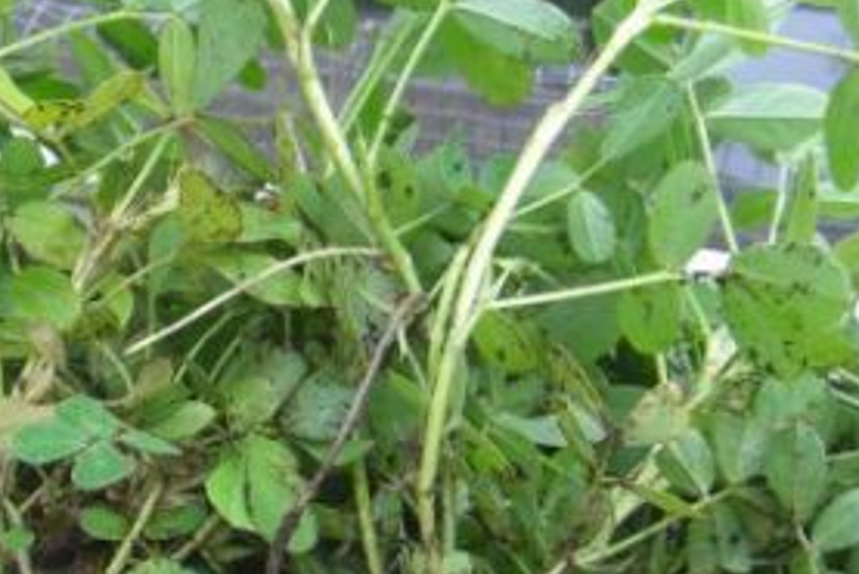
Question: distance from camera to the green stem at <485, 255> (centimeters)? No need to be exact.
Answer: 73 cm

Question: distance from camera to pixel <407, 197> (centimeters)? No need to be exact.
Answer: 78 cm

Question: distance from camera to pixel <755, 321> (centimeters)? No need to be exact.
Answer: 72 cm

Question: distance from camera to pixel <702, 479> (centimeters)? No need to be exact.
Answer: 75 cm

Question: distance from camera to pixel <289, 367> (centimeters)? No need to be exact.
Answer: 78 cm

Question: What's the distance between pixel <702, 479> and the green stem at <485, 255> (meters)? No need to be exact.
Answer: 0.08 m

